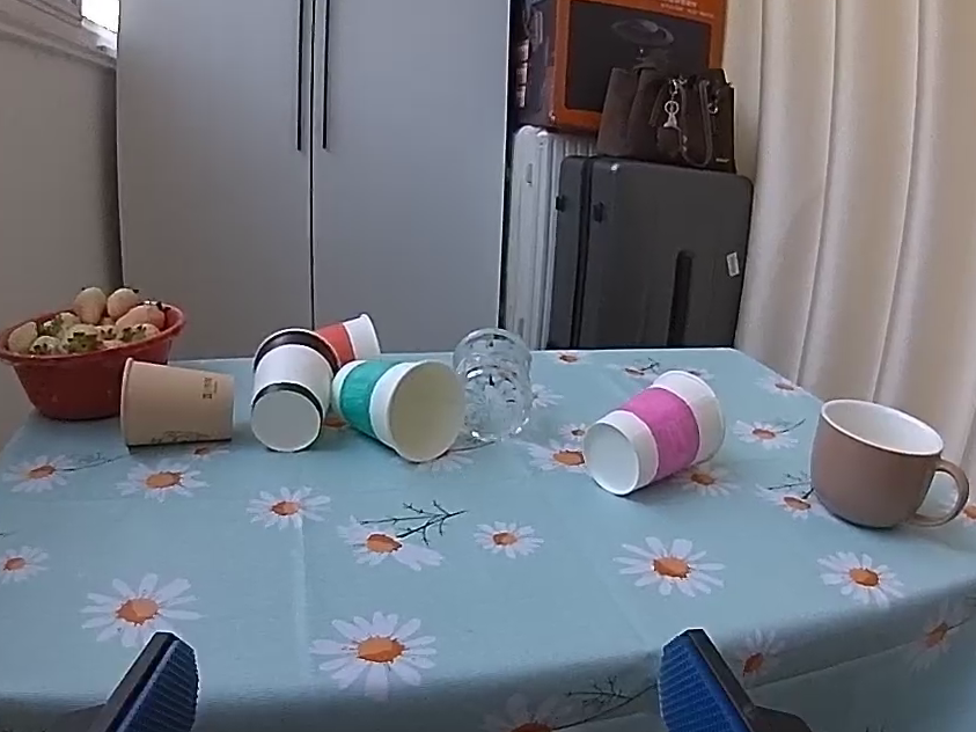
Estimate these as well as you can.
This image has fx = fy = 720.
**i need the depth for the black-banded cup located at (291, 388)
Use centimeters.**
That's 51.5 centimeters.

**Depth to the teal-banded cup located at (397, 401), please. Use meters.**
About 0.499 meters.

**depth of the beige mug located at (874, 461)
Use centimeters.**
41.3 centimeters or so.

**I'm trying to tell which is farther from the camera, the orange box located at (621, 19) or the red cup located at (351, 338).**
The orange box.

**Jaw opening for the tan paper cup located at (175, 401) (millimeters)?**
I'd put it at 59 millimeters.

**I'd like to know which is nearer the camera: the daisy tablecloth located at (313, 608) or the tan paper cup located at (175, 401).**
Closer: the daisy tablecloth

